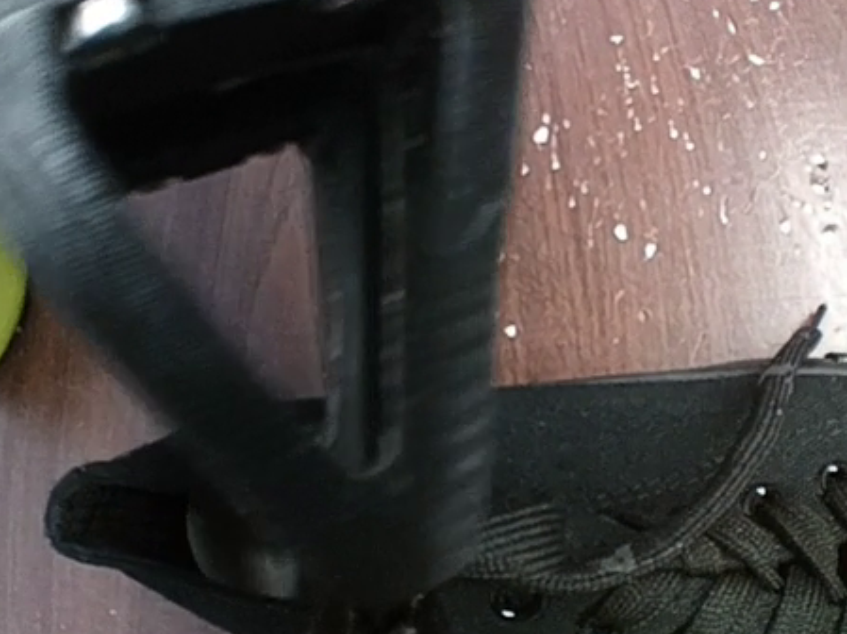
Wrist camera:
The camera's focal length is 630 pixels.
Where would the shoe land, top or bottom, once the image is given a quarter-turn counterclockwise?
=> top
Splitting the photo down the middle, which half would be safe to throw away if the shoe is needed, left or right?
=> left
